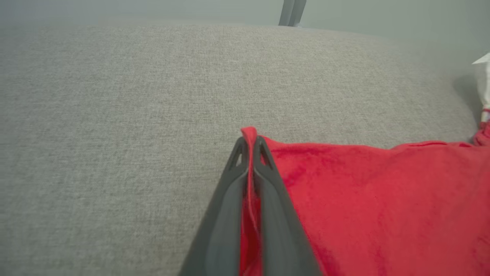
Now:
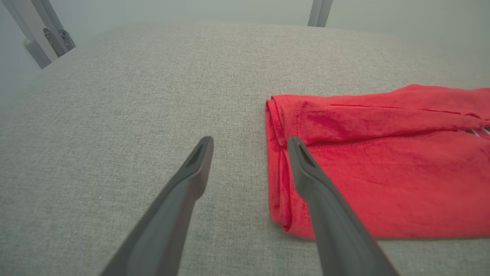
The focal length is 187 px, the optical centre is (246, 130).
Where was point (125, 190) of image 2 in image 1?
out of view
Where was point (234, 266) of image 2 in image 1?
out of view
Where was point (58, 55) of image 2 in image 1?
out of view
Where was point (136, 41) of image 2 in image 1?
out of view
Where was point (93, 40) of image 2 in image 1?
out of view
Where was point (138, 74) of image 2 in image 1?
out of view
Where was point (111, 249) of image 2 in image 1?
out of view
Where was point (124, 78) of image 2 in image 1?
out of view
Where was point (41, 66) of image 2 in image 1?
out of view
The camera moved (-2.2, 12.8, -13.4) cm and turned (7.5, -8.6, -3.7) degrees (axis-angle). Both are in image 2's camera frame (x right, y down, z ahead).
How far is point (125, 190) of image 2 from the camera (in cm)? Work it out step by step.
Same point in image 1: out of view, so can't triangulate
Estimated depth ≈ 14.2 cm
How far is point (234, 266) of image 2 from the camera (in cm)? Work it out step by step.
Same point in image 1: out of view, so can't triangulate
Estimated depth ≈ 12.0 cm
